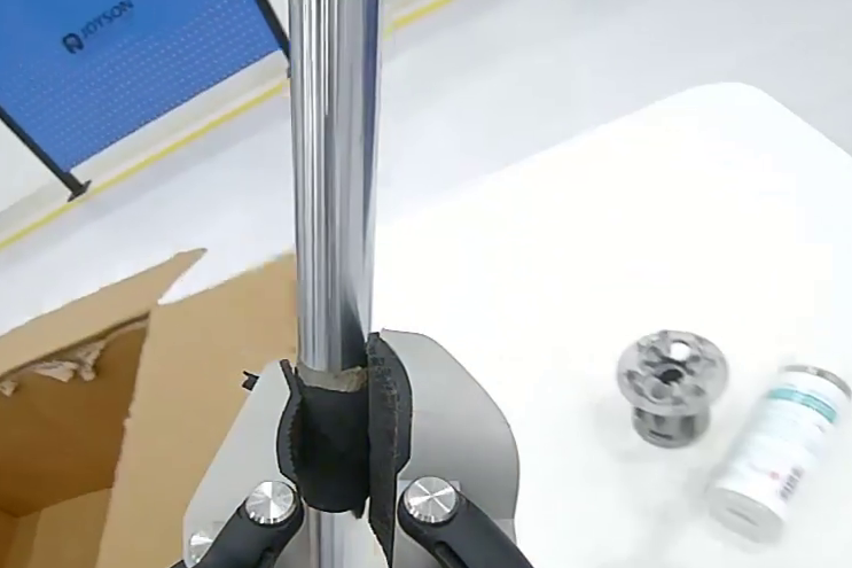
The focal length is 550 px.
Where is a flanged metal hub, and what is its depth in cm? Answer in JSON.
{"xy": [673, 387], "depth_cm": 29.8}
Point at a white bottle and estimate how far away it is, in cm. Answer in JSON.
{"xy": [779, 453], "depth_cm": 27.1}
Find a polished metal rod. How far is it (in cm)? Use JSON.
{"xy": [336, 110], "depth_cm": 10.4}
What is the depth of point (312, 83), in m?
0.102
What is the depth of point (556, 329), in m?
0.421
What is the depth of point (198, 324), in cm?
32.4
